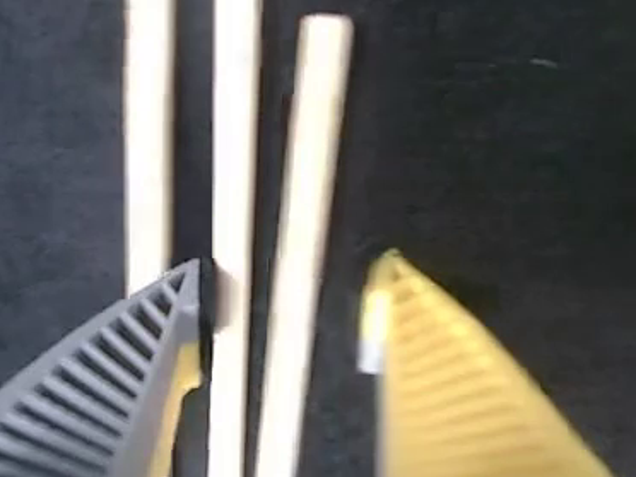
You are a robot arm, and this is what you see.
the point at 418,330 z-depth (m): 0.12
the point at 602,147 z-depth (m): 0.13
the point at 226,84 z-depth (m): 0.13
